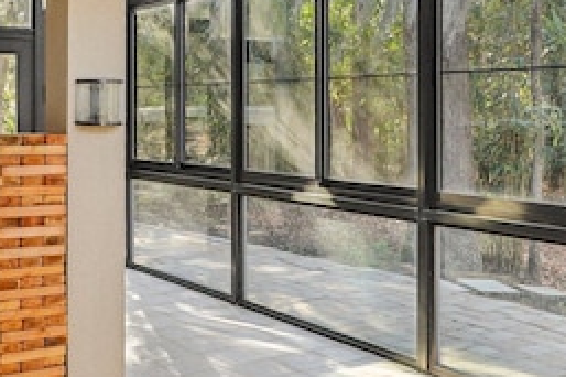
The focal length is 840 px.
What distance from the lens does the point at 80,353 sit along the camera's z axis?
335 centimetres

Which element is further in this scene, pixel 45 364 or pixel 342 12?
pixel 342 12

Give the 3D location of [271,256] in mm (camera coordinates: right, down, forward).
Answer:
(-84, 466, 6000)

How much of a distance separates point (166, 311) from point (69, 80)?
120 inches

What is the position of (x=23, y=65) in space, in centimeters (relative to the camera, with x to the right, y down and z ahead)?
(-219, -104, 692)

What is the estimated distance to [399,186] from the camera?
491cm

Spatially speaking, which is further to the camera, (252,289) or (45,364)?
(252,289)

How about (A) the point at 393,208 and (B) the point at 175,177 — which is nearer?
(A) the point at 393,208

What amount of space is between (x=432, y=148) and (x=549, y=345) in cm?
112

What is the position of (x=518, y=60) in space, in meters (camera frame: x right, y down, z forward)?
(1.16, -0.64, 4.22)

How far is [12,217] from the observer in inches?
123

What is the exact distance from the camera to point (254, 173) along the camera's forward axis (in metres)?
6.06

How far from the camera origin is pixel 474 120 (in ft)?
14.6

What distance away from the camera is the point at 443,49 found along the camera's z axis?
15.0 ft

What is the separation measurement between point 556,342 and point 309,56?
2345 mm

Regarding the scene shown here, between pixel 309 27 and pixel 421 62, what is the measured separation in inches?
42.9

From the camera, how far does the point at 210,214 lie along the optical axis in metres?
6.65

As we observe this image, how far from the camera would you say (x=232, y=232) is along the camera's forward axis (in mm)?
6261

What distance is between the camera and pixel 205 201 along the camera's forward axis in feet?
22.0

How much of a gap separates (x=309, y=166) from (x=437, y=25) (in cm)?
143

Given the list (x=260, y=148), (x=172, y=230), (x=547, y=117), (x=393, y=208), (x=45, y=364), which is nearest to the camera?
(x=45, y=364)

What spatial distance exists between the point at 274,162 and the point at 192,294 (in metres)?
1.36

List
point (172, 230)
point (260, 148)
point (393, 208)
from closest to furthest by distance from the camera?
point (393, 208), point (260, 148), point (172, 230)
